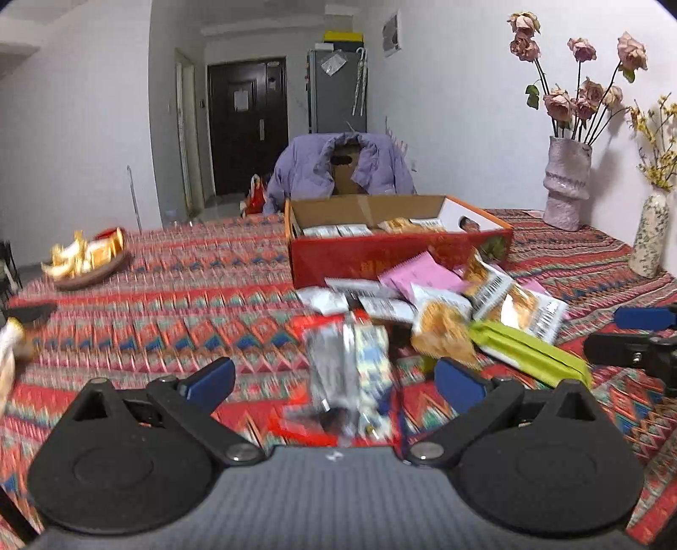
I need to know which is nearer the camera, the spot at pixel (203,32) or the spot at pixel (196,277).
The spot at pixel (196,277).

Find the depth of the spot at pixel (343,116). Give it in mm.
2734 mm.

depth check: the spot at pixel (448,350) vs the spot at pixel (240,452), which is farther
The spot at pixel (448,350).

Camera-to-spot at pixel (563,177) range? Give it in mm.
592 mm.

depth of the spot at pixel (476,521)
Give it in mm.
37 mm.

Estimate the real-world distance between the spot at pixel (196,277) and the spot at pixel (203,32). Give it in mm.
4626 mm.

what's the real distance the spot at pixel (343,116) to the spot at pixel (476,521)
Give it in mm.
3148 mm.

